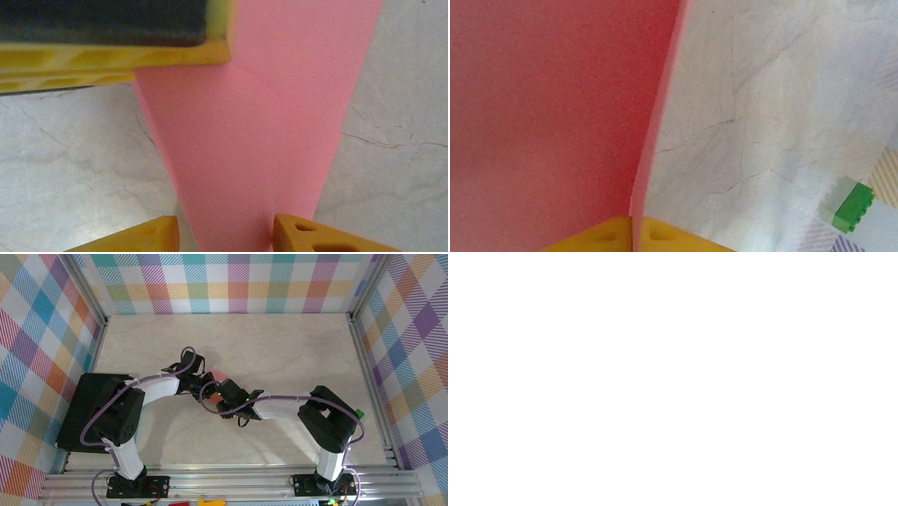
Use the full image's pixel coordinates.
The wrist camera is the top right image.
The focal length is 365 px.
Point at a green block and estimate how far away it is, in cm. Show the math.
Position in the image: (852, 205)
Endpoints: (838, 230), (868, 187)
Span in pixels = √((868 − 838)² + (230 − 187)²) = 52 px
True span ≈ 7.0 cm
Depth = focal length × true span / span in pixels = 365 × 7.0 / 52 = 49.1 cm
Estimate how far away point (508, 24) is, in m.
0.089
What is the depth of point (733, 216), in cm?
24.1
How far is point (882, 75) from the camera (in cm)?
35.9
